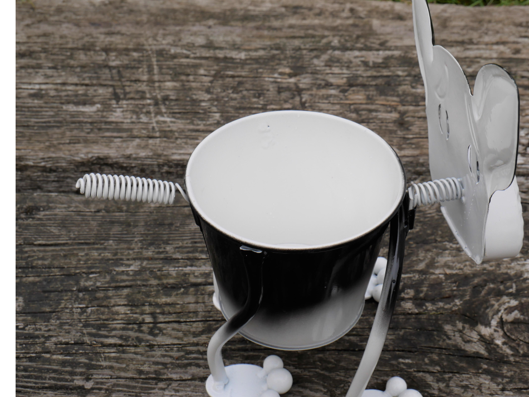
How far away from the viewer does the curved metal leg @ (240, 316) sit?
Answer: Approx. 53.4 cm
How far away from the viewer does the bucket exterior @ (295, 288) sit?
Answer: Approx. 53.5 cm
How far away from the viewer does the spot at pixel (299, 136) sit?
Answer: Approx. 60.5 cm
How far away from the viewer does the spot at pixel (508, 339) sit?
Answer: Approx. 60.9 cm
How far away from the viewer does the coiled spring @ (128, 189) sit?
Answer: Approx. 52.8 cm
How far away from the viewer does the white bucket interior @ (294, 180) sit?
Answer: Approx. 63.7 cm
